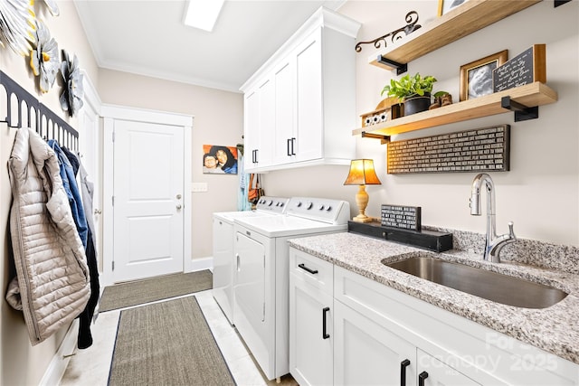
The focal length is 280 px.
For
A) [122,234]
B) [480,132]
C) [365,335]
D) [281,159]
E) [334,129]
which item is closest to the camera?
[365,335]

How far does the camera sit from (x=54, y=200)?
1.25 m

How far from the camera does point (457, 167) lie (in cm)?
139

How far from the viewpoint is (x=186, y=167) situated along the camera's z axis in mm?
3691

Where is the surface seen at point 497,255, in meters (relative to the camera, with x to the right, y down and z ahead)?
(0.87, 0.26, 1.17)

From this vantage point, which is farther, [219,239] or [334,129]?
[219,239]

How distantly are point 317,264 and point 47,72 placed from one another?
175 cm

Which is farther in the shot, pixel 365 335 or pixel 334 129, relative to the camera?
pixel 334 129

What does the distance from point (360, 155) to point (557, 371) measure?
157 cm

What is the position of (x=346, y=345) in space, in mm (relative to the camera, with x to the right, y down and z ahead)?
(244, 659, 1198)

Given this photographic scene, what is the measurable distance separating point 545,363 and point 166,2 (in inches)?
116

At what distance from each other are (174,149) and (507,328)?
3.71 m

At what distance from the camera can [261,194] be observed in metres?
3.52

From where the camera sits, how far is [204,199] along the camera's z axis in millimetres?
3844

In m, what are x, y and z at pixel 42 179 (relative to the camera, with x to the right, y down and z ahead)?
(-1.14, -0.06, 1.29)

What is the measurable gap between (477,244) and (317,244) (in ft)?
2.50

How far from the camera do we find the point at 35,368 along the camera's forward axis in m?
1.39

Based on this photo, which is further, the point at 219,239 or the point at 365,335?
the point at 219,239

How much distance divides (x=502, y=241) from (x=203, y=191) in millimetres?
3393

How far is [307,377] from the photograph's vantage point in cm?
146

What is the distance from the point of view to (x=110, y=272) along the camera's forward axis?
329cm

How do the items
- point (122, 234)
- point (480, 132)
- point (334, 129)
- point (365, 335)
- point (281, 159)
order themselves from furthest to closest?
1. point (122, 234)
2. point (281, 159)
3. point (334, 129)
4. point (480, 132)
5. point (365, 335)

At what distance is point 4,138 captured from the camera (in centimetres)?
111
